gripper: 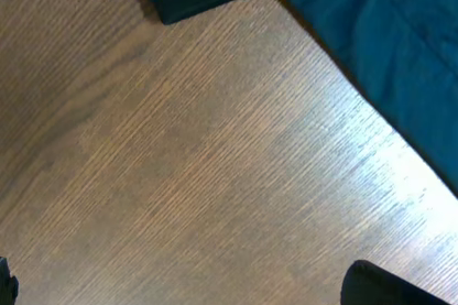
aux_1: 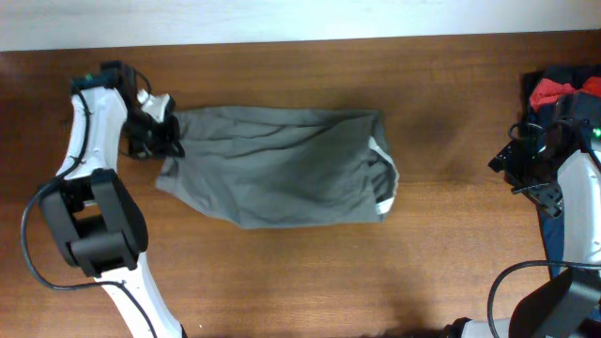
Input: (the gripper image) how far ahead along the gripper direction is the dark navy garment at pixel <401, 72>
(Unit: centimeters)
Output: 14.8 cm.
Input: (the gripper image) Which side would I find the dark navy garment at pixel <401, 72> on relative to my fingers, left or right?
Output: Right.
